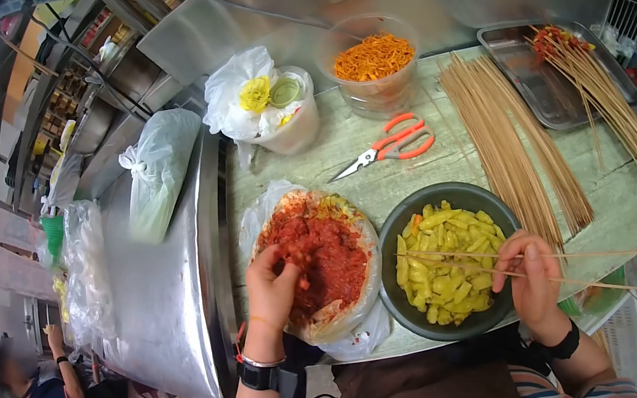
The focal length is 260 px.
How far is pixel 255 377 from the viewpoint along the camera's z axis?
0.27 meters

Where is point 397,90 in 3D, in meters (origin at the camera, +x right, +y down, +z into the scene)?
(0.126, -0.182, 0.397)

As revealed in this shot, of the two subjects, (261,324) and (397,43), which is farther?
(397,43)

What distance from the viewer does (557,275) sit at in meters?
0.18

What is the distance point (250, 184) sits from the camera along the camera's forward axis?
562 millimetres

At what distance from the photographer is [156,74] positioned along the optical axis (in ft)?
1.53

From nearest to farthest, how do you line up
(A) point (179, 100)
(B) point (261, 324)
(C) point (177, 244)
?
(B) point (261, 324) → (C) point (177, 244) → (A) point (179, 100)

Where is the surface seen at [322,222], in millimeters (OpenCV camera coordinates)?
(6, 38, 414)

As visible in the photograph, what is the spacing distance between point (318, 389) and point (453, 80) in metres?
1.15

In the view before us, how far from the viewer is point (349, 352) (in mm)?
351

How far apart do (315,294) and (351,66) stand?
0.38 meters

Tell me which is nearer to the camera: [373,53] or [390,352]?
[390,352]

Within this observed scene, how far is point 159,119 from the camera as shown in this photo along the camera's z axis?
43.2cm

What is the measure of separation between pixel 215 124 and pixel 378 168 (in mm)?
297

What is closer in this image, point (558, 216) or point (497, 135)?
point (558, 216)

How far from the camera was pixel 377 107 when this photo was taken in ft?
1.55

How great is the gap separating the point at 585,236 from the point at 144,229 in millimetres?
794

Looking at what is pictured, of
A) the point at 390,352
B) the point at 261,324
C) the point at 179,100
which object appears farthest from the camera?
the point at 179,100

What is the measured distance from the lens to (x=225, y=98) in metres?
0.43

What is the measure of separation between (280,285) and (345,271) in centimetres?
10.3

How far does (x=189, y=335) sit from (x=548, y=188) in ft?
2.14

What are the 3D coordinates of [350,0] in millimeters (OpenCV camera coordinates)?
(56, -430, 448)

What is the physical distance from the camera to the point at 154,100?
458 mm
